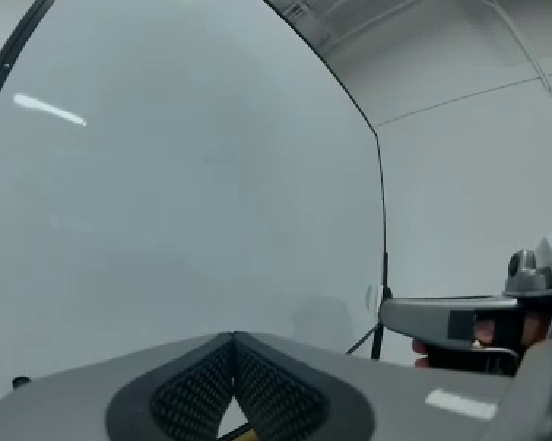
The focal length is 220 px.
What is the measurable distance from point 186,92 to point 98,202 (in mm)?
171

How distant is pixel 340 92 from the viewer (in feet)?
2.39

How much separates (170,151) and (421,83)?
6.381ft

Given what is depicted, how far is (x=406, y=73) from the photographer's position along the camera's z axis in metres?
1.48

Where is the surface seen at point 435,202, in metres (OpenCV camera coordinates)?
(1.050, -0.123, 1.332)

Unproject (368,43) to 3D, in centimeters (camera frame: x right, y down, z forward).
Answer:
(89.3, -159.0, 167.6)

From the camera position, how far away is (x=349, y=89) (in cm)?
182.1

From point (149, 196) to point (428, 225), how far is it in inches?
63.70

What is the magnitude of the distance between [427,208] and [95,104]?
1689 millimetres

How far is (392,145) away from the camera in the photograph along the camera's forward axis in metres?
1.56

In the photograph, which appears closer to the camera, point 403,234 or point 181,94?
point 181,94

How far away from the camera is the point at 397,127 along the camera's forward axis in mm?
1536

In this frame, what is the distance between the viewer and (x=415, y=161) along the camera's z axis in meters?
1.44

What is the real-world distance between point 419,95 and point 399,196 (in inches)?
30.43

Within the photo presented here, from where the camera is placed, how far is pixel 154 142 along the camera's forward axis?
0.20m

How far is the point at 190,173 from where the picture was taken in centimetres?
23.7

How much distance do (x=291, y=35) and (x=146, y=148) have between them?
539 mm

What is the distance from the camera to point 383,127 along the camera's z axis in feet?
5.29

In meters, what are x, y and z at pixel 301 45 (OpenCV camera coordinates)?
(0.087, -0.482, 0.530)
